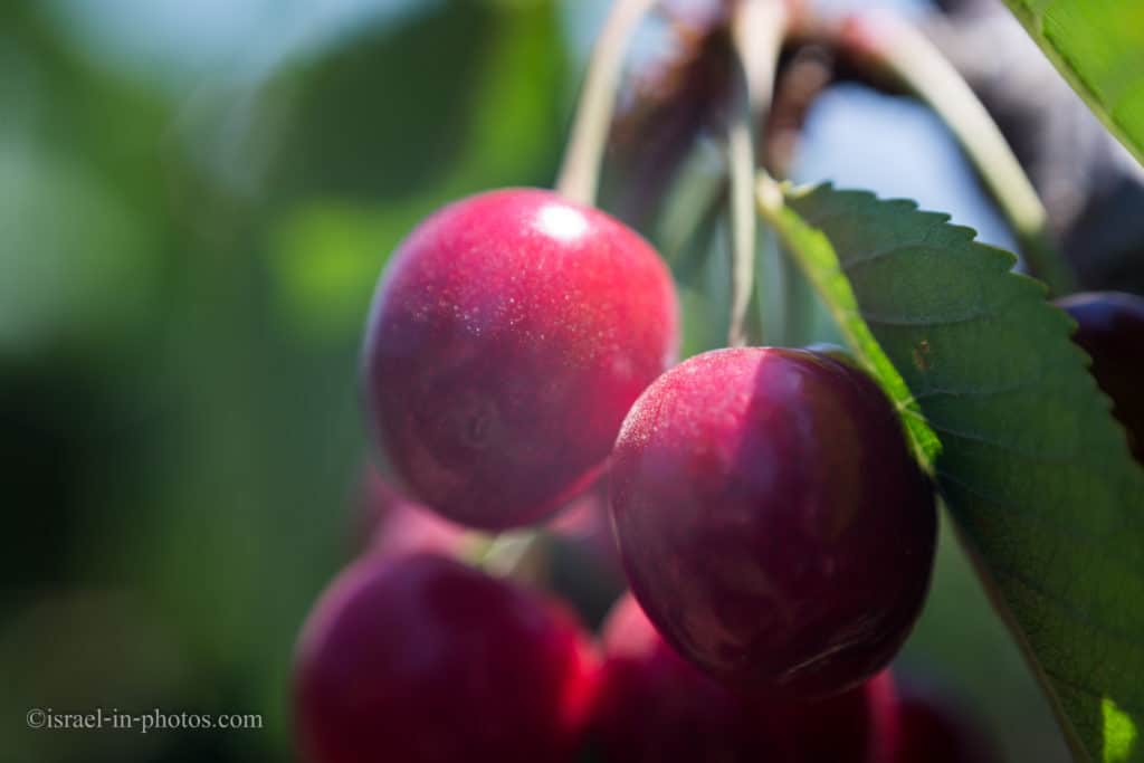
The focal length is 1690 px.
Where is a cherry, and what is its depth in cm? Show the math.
Location: (774, 520)
Endpoints: (696, 359), (854, 684)
Size in the image = sqrt((854 - 696)**2 + (684 - 359)**2) = 361 px
Actual size ~ 2.2 cm
Depth = focal length * actual size / size in the image = 1690 * 2.2 / 361 = 10.3 cm
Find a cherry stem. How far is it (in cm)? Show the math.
Location: (961, 122)
Endpoints: (860, 16), (1074, 288)
Size in the image = sqrt((1074 - 860)**2 + (288 - 16)**2) = 346 px
Actual size ~ 2.9 cm
Depth = focal length * actual size / size in the image = 1690 * 2.9 / 346 = 14.2 cm
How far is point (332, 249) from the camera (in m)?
0.194
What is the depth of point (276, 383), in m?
0.196
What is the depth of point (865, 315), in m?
0.109
